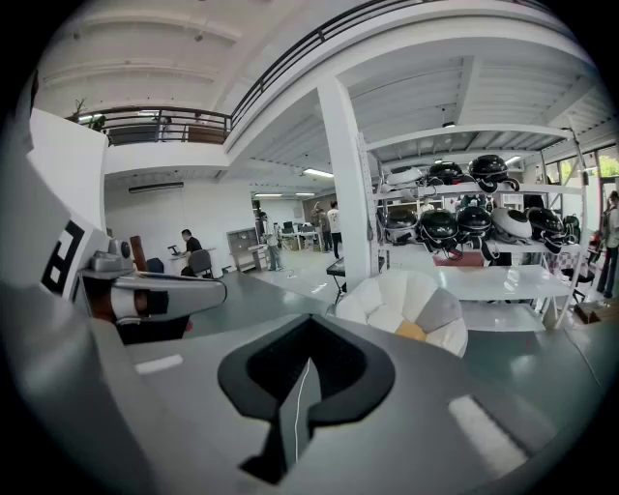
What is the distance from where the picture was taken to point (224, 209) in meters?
3.515

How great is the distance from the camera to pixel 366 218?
3.762 ft

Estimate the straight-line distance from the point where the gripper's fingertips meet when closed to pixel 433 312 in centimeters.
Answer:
111.8

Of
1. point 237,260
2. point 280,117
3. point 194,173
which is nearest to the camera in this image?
point 280,117

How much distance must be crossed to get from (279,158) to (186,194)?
238.4cm

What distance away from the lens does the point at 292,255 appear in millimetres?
5092

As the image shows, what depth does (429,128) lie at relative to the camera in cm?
179.9

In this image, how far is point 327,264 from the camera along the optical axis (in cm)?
380.3

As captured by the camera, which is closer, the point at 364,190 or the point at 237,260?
the point at 364,190

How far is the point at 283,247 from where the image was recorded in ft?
19.052

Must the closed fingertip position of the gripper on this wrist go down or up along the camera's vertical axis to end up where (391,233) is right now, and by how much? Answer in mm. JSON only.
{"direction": "up", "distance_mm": 148}

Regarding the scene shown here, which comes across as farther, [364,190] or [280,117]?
[280,117]

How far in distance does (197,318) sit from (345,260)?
2.101m

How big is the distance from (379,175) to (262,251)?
11.230 ft

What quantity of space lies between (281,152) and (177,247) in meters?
3.096

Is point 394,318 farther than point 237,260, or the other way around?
point 237,260

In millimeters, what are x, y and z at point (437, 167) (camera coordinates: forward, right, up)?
(854, 973, 602)

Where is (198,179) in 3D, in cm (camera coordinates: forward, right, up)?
(293.1, -284.2, 163.9)

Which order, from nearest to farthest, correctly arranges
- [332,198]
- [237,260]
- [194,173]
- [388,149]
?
[388,149] < [194,173] < [237,260] < [332,198]

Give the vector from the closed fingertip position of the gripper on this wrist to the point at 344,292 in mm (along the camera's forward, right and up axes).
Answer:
(1754, 433, -578)

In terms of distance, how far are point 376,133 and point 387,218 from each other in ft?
7.305

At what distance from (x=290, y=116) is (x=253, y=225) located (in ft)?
10.845

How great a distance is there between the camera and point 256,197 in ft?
15.573

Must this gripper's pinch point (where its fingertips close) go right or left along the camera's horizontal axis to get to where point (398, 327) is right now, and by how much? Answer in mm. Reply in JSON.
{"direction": "right", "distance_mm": 601}

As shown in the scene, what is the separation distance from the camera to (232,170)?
2651mm

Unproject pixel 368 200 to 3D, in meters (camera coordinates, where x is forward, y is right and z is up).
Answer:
(1.120, 0.458, 0.361)

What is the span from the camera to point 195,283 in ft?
0.338
